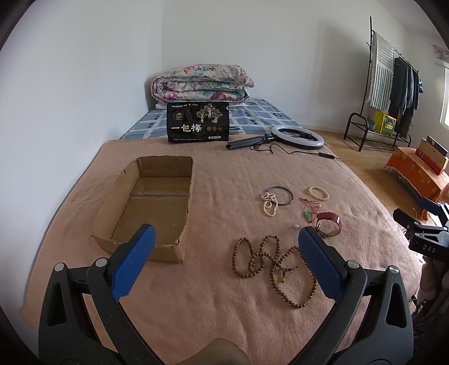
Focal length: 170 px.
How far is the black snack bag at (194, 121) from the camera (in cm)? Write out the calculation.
Physical size ≈ 23.6 cm
Opposite edges: (166, 121), (229, 121)
Size in the image = 229 − 166 = 63 px
Distance from the camera = focal length × physical size ÷ size in the image = 170 × 23.6 ÷ 63 = 63.7 cm
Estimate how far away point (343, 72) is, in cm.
144.7
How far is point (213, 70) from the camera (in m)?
1.043
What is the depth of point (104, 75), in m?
0.538
